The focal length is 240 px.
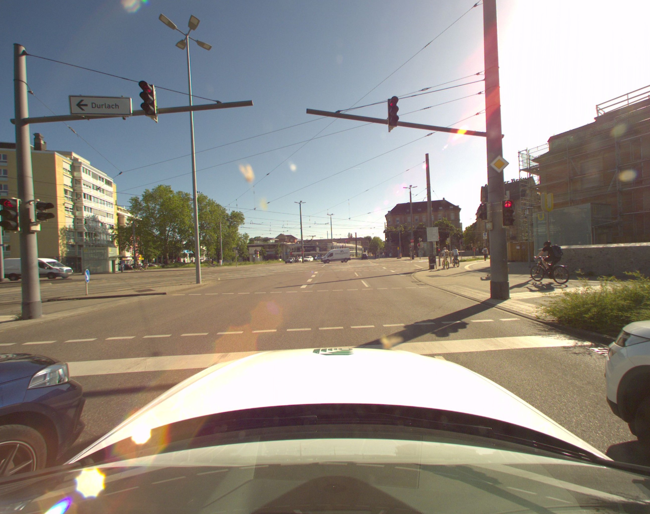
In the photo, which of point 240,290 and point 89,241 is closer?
point 240,290

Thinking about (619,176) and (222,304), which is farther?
(619,176)

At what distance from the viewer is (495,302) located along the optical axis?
7.47 metres

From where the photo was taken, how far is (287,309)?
7124mm

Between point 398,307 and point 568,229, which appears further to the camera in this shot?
point 568,229

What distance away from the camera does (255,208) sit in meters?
20.3

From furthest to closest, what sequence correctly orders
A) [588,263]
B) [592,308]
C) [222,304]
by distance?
[588,263] → [222,304] → [592,308]

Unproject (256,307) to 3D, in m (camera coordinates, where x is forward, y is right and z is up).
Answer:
(7.27, -2.18, -1.54)

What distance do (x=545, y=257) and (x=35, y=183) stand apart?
18.0 meters

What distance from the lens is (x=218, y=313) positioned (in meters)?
6.76

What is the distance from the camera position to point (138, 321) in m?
6.05

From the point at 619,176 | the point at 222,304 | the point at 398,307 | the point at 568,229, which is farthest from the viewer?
the point at 619,176

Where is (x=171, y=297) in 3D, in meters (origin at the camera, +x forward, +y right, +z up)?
(9.98, -6.50, -1.68)

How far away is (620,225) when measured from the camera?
20640mm

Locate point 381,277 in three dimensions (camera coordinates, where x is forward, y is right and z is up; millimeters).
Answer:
(16271, 3474, -1484)

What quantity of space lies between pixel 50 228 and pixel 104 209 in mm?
13833

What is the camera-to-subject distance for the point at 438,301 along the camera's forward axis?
7.86 meters

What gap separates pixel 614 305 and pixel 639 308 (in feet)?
1.59

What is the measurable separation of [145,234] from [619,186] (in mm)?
85699

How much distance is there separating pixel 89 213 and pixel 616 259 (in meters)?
77.6

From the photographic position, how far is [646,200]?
19.8 m

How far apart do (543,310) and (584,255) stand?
9908mm

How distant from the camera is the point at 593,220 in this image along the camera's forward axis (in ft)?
55.4
